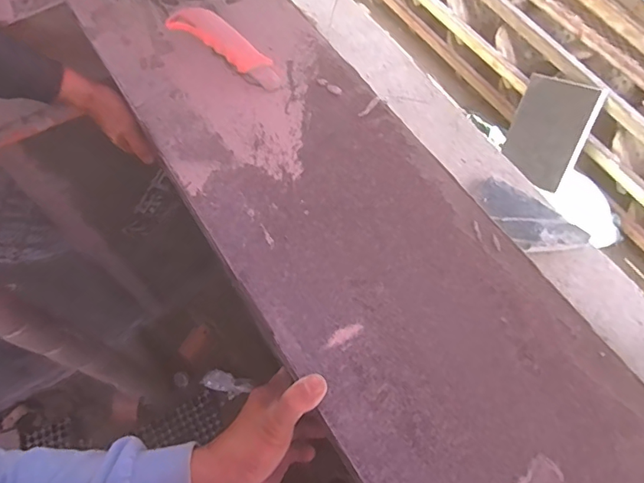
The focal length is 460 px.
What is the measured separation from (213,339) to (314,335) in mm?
1160

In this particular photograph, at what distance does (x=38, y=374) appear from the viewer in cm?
134.4

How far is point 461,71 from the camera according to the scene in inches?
82.39

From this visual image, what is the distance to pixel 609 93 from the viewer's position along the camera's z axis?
1583mm

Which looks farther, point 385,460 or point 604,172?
point 604,172

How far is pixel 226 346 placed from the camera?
4.809 feet

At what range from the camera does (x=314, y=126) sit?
47.3 cm

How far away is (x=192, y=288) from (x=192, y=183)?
1.06 m

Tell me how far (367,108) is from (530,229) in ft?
1.88

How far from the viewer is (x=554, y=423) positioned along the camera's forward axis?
358mm

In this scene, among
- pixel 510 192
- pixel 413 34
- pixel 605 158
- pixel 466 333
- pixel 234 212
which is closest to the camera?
pixel 466 333

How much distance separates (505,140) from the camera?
1909 mm

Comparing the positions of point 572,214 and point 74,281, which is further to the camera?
point 572,214

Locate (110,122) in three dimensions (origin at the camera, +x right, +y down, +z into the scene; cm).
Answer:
(-26.3, -14.8, 56.6)

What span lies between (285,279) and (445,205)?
0.539 feet

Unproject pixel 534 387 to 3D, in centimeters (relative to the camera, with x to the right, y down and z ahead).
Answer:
(16.6, 11.4, 36.9)

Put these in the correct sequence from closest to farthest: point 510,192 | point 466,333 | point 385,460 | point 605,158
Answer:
1. point 385,460
2. point 466,333
3. point 510,192
4. point 605,158

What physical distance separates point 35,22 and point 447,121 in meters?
0.81

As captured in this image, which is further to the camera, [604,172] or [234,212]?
[604,172]

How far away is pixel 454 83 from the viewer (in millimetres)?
2215

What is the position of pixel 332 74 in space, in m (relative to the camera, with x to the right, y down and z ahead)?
(0.011, -0.181, 0.500)

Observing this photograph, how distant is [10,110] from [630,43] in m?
1.77

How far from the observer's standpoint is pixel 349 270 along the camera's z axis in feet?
1.33
